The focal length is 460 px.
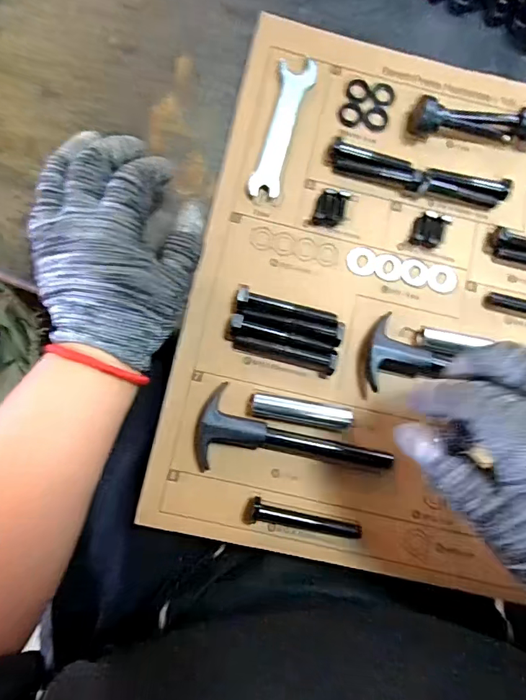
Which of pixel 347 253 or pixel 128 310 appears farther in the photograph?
pixel 347 253

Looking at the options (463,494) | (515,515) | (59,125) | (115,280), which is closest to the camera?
(515,515)

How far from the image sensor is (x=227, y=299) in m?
0.325

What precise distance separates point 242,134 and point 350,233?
10.7 cm

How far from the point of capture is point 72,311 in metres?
0.279

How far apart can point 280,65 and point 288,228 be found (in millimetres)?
123

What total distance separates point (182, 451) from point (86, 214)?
6.32 inches

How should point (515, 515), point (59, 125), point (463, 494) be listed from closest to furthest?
point (515, 515) < point (463, 494) < point (59, 125)

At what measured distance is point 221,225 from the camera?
328 millimetres

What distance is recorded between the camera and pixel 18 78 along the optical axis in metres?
0.336

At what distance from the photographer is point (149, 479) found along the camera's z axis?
30.7cm

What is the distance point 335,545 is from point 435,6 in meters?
0.419

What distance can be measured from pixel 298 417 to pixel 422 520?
4.35 inches

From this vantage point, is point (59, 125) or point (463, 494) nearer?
point (463, 494)

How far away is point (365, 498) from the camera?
318 millimetres

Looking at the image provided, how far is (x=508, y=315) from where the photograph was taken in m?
0.339

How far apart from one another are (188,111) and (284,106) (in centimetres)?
7.1

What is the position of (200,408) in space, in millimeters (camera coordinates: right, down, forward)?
(-43, 40, 315)

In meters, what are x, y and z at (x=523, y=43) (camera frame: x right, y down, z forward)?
(0.208, -0.245, 0.370)

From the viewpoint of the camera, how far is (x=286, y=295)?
0.331 metres

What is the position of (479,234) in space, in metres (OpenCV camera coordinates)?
(0.160, -0.086, 0.344)

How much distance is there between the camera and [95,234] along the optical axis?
10.39 inches

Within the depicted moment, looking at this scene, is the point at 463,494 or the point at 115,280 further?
the point at 115,280
